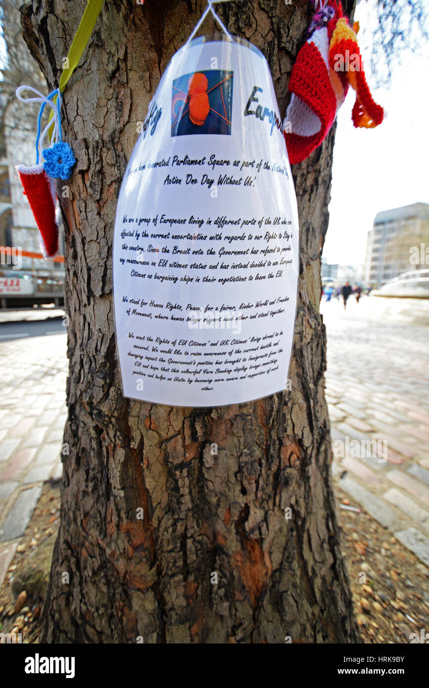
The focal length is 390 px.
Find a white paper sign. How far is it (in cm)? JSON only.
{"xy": [207, 237], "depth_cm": 29.9}
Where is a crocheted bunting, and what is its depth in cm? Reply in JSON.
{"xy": [41, 205], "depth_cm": 39.2}
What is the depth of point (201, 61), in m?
0.29
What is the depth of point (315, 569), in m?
0.43
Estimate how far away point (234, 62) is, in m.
0.29
